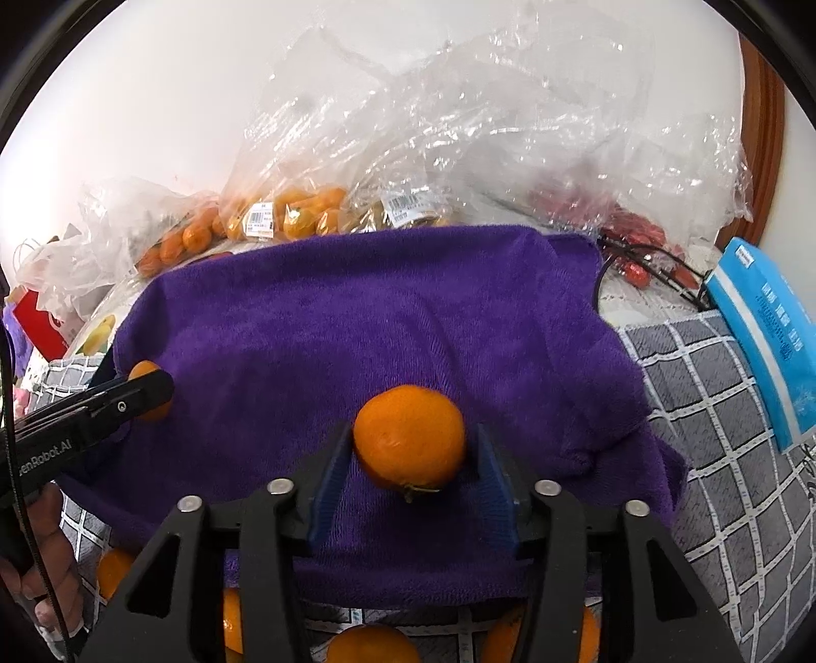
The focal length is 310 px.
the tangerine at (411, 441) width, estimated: 3.9 cm
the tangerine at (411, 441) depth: 9.7 cm
